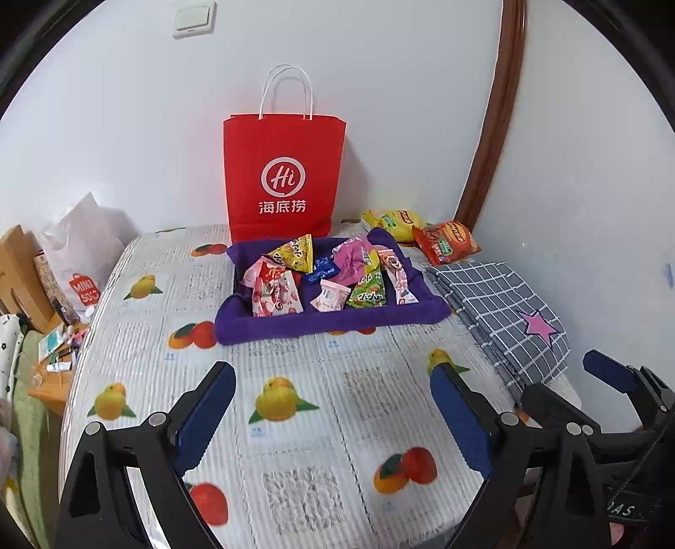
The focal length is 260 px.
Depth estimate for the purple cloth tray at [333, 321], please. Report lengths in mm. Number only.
378

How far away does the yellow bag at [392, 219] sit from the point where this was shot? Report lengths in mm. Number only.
601

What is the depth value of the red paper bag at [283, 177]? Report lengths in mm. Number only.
449

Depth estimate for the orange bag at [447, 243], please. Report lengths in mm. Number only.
567

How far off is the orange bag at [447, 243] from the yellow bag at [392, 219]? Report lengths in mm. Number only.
145

